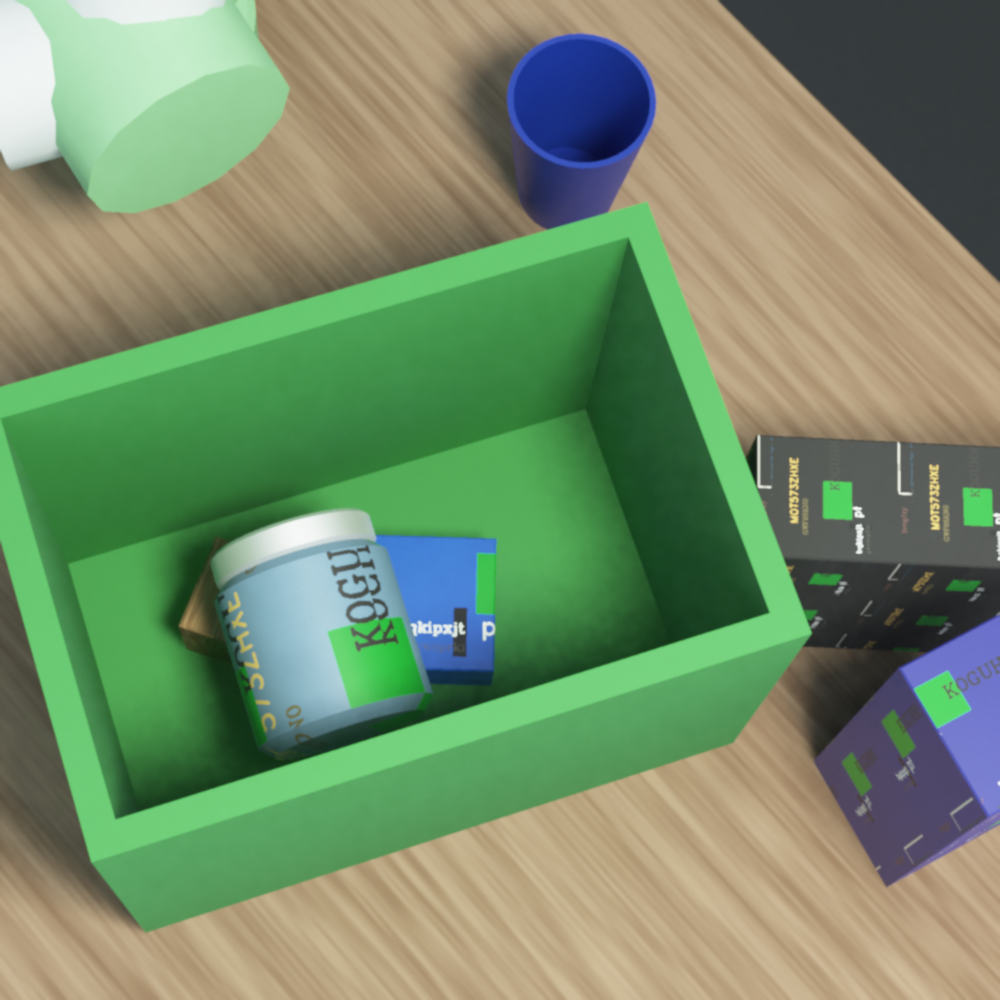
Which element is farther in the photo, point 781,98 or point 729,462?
point 781,98

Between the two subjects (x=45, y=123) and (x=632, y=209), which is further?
(x=45, y=123)

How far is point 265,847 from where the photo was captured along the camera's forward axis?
997 millimetres

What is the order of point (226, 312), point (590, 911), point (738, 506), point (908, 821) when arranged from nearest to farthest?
point (738, 506)
point (908, 821)
point (590, 911)
point (226, 312)

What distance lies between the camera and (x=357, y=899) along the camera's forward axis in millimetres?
1120

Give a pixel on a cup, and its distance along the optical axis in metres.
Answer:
[576, 122], 1.219 metres

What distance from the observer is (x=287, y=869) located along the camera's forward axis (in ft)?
3.51

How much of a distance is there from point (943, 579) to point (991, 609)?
0.06m

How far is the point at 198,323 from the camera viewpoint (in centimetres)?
120.6

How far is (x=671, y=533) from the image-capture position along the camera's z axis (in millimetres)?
1084

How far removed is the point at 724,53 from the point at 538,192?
159 mm

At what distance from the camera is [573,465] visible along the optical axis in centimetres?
118.9

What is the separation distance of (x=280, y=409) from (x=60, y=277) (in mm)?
217

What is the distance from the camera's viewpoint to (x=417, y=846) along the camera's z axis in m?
1.13

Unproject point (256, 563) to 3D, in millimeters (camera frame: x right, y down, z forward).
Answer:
(-109, 28, 1040)

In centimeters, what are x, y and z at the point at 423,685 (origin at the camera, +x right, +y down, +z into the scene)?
(-3.4, 8.3, 104.7)

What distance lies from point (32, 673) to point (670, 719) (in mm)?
328

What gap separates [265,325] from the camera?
0.97 meters
